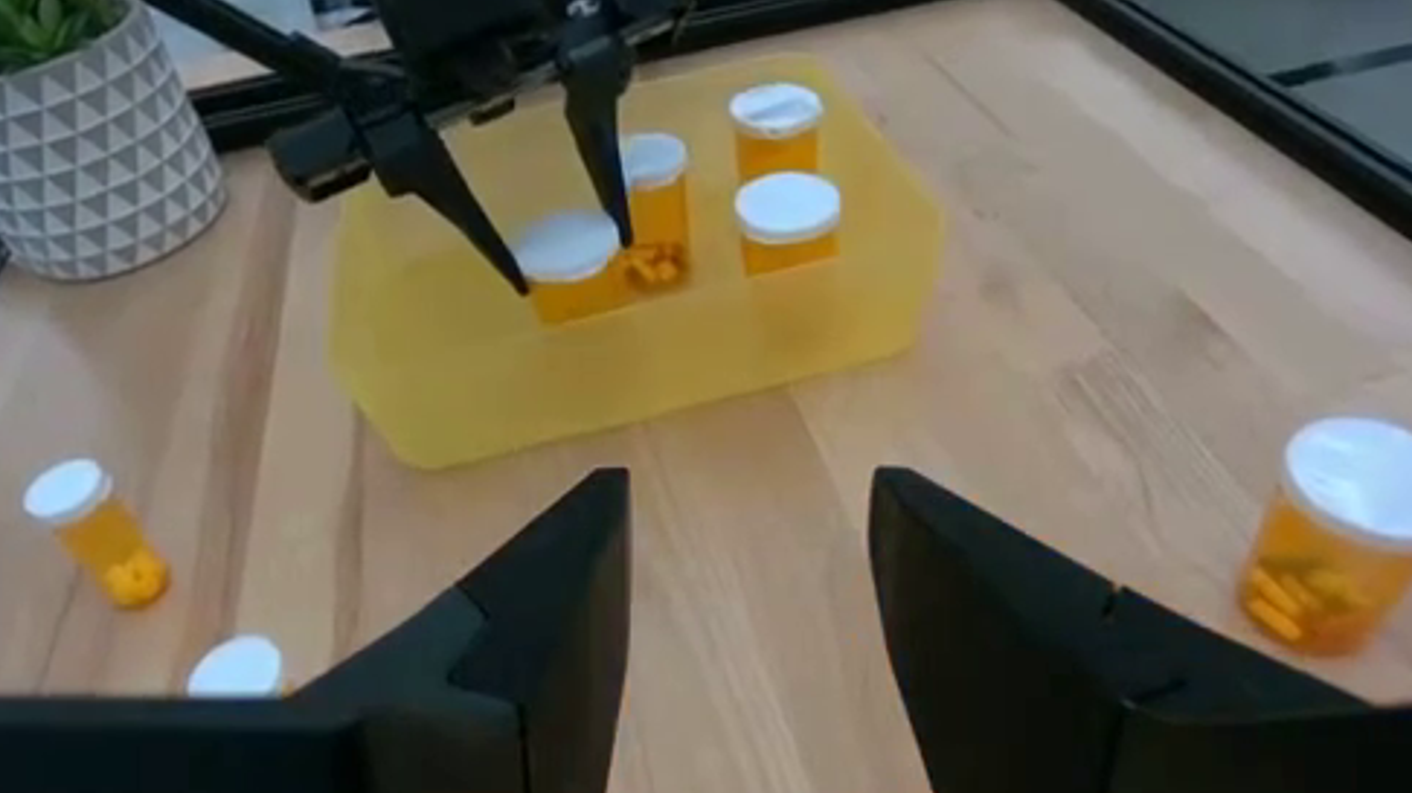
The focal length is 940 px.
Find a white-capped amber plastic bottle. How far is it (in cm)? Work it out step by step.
Location: (567, 251)
Endpoints: (526, 280), (620, 249)
Apparent size = sqrt((620 - 526)^2 + (280 - 249)^2) = 99 px
Real size ≈ 4.0 cm
Depth = focal length * real size / apparent size = 940 * 4.0 / 99 = 38.0 cm
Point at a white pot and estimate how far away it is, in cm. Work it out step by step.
Location: (68, 137)
Endpoints: (35, 67), (120, 271)
Apparent size = sqrt((120 - 35)^2 + (271 - 67)^2) = 221 px
Real size ≈ 11.9 cm
Depth = focal length * real size / apparent size = 940 * 11.9 / 221 = 50.6 cm
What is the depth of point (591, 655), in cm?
7.7
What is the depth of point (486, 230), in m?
0.387
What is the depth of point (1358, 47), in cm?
221.0
